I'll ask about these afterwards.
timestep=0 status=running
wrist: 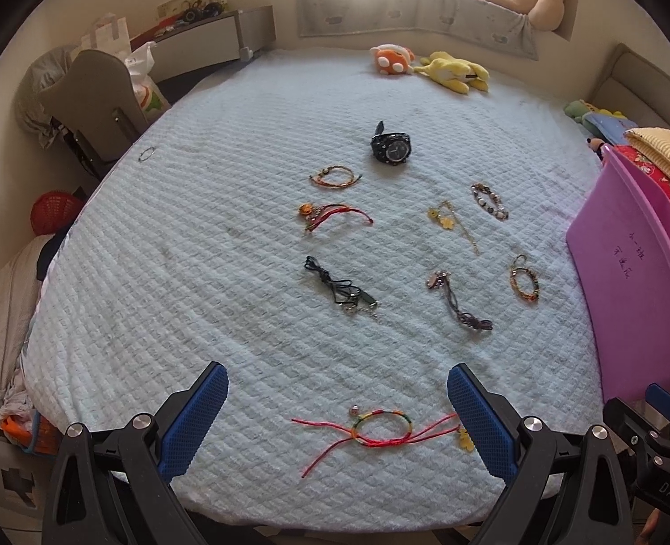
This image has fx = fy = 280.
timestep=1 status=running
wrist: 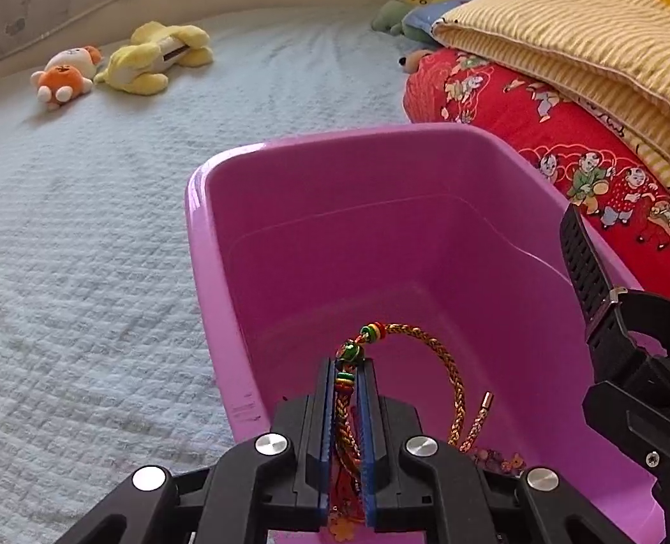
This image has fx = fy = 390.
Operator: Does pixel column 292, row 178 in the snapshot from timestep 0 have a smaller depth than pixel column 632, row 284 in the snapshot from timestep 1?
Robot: no
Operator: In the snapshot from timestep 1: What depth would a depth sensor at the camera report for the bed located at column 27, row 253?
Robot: 40.3 cm
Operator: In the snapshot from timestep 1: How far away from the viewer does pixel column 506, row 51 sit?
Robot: 38.4 cm
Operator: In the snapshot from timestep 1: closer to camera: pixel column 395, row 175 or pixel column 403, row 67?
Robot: pixel column 395, row 175
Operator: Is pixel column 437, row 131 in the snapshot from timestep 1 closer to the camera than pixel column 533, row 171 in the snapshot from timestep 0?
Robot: yes
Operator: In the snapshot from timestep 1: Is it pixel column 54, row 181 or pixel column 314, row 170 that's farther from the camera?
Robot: pixel column 54, row 181
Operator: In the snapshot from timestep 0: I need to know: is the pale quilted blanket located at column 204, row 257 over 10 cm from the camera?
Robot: yes
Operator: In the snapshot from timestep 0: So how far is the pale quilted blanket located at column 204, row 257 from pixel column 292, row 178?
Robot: 18.2 cm
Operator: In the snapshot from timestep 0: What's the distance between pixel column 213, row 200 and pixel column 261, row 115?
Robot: 29.4 cm
